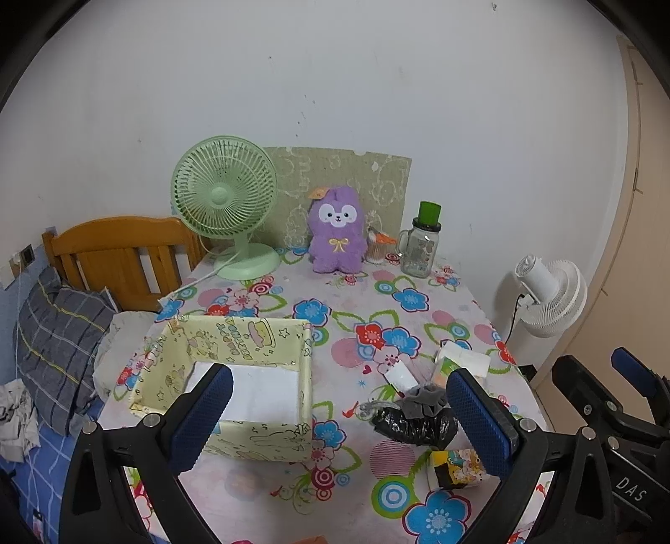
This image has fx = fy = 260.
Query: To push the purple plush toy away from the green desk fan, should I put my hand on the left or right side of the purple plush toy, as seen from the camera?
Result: left
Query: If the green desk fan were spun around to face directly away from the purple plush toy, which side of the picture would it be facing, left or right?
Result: left
